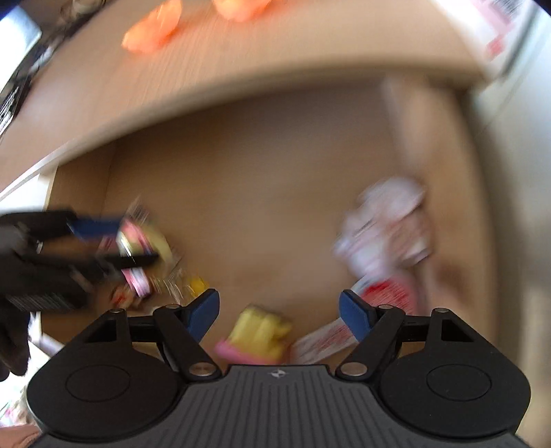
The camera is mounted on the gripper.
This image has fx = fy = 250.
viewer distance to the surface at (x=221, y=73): 0.141 m
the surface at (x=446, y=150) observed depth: 0.132 m
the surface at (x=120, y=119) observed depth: 0.161 m
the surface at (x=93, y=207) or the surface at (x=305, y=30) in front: The surface at (x=305, y=30)
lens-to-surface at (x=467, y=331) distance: 0.061 m
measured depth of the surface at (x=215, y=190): 0.262 m
